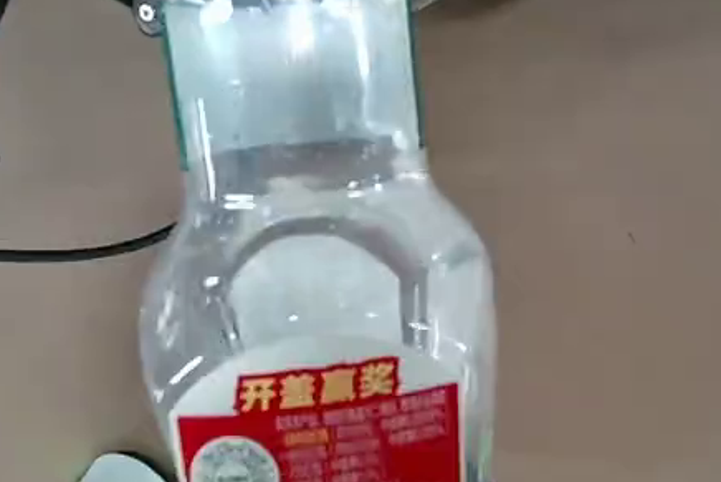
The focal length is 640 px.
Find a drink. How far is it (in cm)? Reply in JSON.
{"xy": [313, 325], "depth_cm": 9.6}
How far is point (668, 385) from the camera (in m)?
0.543
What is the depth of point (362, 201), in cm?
10.6
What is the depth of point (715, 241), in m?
0.494
